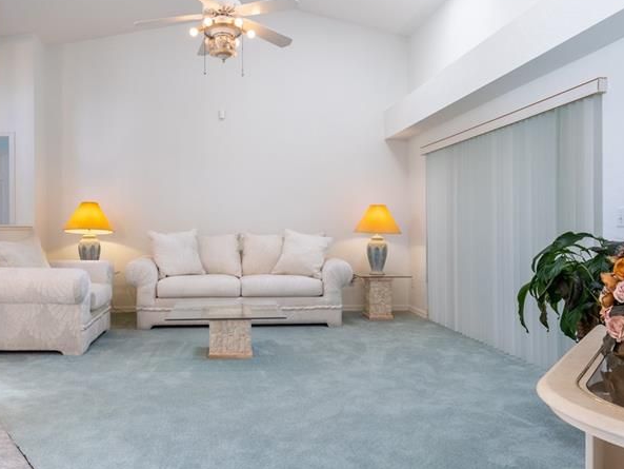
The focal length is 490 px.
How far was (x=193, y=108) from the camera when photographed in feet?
18.5

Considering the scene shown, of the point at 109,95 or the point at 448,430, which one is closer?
the point at 448,430

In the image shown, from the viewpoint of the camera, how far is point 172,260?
4.94m

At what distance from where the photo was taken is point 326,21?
19.2 ft

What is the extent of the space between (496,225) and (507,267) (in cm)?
36

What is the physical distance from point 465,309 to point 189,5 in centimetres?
399

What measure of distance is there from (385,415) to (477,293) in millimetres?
2171

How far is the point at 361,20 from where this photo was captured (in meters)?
5.71

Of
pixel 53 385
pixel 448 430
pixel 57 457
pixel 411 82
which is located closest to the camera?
pixel 57 457

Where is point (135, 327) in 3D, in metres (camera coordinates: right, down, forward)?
(-1.73, 0.90, 4.63)

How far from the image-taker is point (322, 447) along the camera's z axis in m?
2.04

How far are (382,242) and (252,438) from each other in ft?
11.9

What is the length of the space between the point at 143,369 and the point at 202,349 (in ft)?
2.16

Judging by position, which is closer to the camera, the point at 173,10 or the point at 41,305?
the point at 41,305

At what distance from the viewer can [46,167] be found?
518cm

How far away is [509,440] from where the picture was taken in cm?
218

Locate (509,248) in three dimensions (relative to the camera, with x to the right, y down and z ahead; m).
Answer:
(1.44, 0.11, 3.84)

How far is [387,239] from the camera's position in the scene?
19.2 ft

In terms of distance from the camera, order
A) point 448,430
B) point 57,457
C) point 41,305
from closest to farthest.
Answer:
point 57,457 < point 448,430 < point 41,305

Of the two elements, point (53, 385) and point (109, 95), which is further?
point (109, 95)

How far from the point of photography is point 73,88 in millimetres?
5403

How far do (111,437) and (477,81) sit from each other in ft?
11.2

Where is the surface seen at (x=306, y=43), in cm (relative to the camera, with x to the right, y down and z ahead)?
(-9, -221, 581)
